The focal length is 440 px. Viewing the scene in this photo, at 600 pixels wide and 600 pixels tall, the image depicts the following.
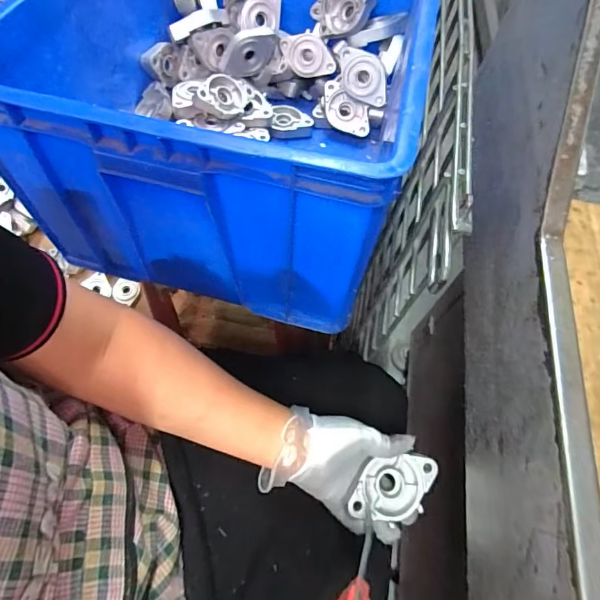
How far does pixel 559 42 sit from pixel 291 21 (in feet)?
1.806

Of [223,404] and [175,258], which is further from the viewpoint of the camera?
[175,258]

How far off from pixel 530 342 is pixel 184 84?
603mm

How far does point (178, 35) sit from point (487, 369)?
0.623m

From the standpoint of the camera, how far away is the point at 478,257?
457mm

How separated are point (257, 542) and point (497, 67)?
1.863 feet

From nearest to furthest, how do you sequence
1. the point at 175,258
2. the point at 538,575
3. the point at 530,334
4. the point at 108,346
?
1. the point at 538,575
2. the point at 530,334
3. the point at 108,346
4. the point at 175,258

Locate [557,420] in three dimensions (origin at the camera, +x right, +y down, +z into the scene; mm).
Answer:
(154, 71, 284)

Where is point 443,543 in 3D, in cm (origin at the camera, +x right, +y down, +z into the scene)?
(25.9, 44.0, 87.9)

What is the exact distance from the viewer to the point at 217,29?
2.090 ft

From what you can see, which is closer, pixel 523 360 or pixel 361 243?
pixel 523 360

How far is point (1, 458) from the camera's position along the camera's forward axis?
22.1 cm

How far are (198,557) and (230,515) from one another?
0.145ft

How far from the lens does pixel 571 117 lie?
1.055ft

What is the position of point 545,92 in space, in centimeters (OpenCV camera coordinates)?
(20.3, -17.4, 35.9)

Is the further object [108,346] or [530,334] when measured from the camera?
[108,346]

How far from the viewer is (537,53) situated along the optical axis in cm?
38.9

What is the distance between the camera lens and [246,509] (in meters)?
0.466

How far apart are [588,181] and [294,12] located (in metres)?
0.546

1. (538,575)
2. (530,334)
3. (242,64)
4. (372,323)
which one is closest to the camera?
(538,575)

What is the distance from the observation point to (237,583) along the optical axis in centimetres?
45.4

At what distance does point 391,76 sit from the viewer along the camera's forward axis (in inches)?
26.26

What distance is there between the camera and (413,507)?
492 mm
